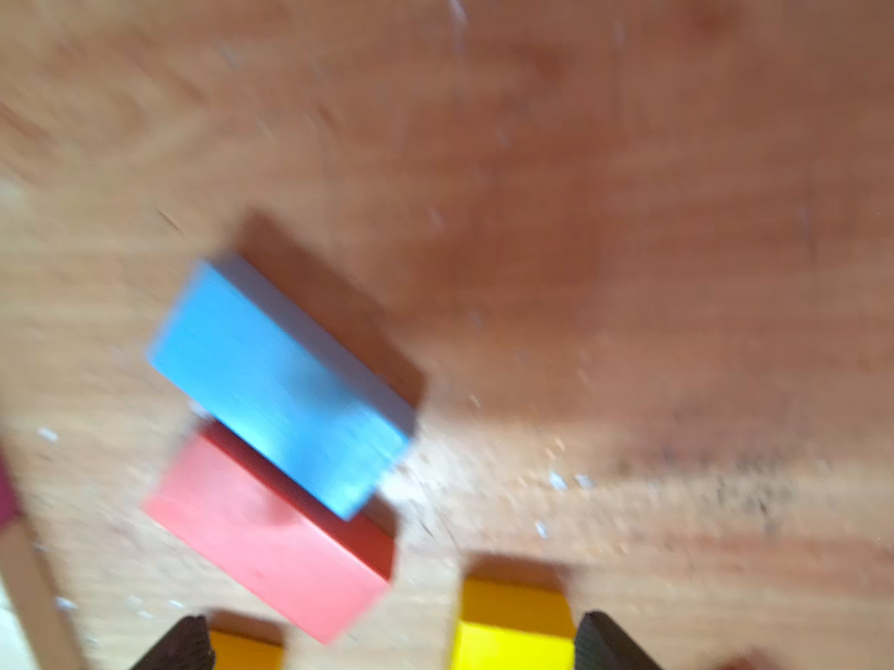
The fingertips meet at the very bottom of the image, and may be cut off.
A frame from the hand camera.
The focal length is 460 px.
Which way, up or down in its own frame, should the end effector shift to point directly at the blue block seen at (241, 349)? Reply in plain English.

For pointing at the blue block seen at (241, 349), the required vertical shift in gripper coordinates is up.

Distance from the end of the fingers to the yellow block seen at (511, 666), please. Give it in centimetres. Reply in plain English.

Distance from the claw tips to the yellow block seen at (511, 666) is estimated at 4.5 cm.

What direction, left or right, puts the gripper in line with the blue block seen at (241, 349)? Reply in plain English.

The lateral correction needed for the blue block seen at (241, 349) is to the left.

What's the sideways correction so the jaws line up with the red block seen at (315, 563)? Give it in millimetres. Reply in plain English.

The sideways correction needed to align the end effector with the red block seen at (315, 563) is 21 mm to the left.

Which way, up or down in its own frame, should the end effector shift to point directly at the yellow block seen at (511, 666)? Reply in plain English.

To aim directly at the yellow block seen at (511, 666), the end effector must shift, in its own frame, down.

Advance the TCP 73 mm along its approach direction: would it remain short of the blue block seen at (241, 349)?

no

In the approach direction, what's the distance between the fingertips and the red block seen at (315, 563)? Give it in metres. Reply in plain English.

Along the gripper's pointing direction, the red block seen at (315, 563) lies ahead of the fingertips by 0.022 m.

